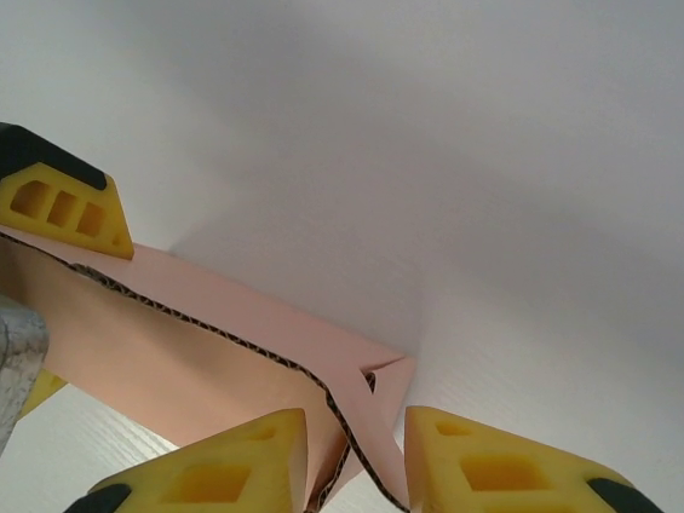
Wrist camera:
which one is more distant the surface at 357,247 or the surface at 573,488
Answer: surface at 357,247
I want to know how far the surface at 52,489 is from the camera. I need it in mm. Just the number.
Answer: 241
How far away does the surface at 401,38 sit from the point where this was shot, in mm? Just the number.
Answer: 251
Looking at this photo, would you say the surface at 212,190 is nearer to the camera than the surface at 575,245?
Answer: No
I want to know how far the surface at 446,148 is from the camera. I need it in mm. Just the number.
Answer: 233
The surface at 575,245 is how far from the surface at 52,489, in mm? Just the number.
Answer: 282
